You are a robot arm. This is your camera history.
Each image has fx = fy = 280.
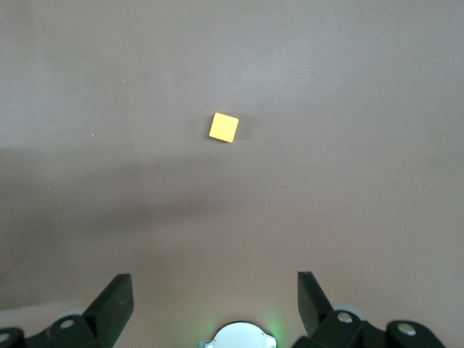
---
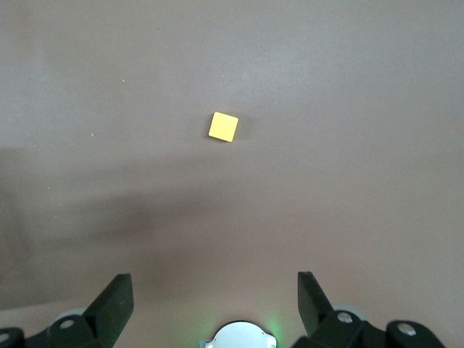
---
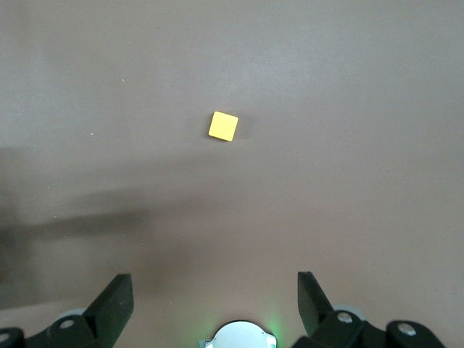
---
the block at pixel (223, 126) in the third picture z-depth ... 58.7 centimeters
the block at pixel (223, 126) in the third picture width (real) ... 5.5 centimeters
